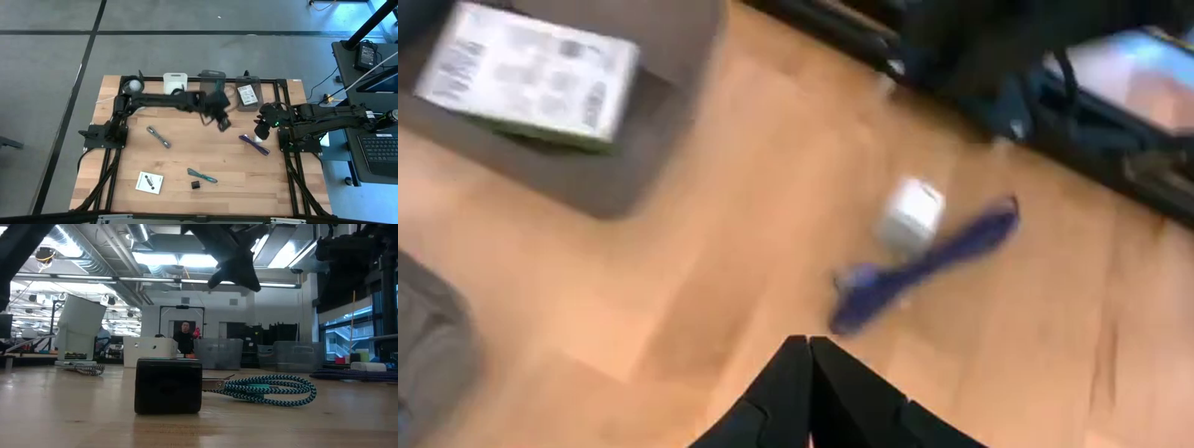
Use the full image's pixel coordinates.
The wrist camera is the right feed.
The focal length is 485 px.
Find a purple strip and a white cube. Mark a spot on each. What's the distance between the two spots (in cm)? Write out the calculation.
Purple strip: pixel (921, 269), depth: about 32.4 cm
White cube: pixel (912, 214), depth: about 31.6 cm
Difference across the image: about 3.7 cm
Depth difference = 32.4 - 31.6 = 0.8 cm
Distance = sqrt(difference across the image^2 + depth difference^2) = sqrt(3.7^2 + 0.8^2) = 3.8 cm
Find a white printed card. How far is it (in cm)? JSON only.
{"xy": [529, 74], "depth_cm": 30.2}
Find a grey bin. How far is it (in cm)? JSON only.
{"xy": [588, 165], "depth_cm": 30.3}
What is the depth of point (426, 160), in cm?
29.3
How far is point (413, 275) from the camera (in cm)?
26.0
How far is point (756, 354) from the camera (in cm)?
29.4
